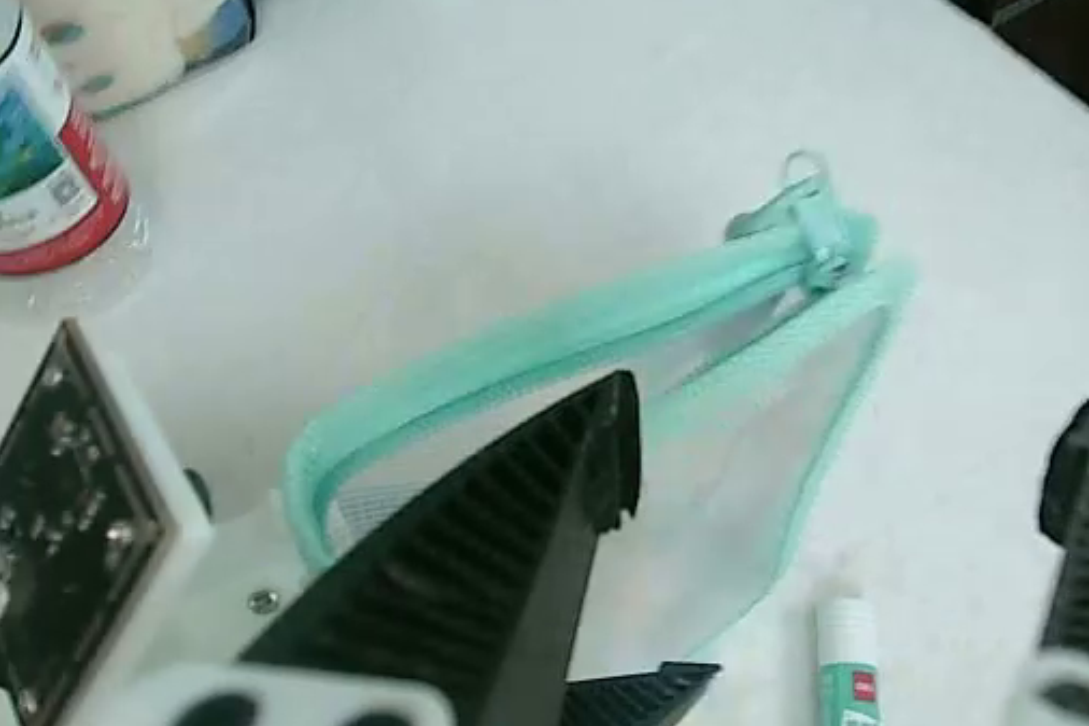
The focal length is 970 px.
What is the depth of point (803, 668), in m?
0.348
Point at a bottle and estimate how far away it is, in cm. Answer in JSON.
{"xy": [67, 216], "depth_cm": 35.3}
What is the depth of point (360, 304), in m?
0.407
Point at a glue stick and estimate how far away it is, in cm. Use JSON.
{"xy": [846, 630], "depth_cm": 35.4}
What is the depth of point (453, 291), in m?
0.417
